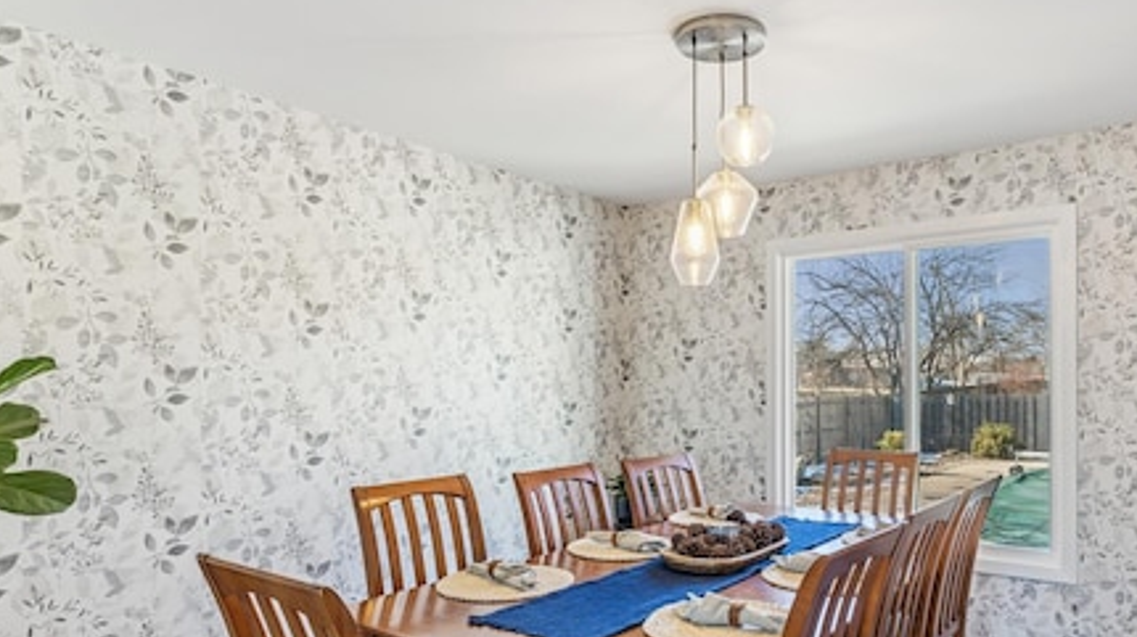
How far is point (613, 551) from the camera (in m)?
2.56
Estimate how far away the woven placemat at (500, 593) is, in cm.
215.4
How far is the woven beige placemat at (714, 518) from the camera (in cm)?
296.5
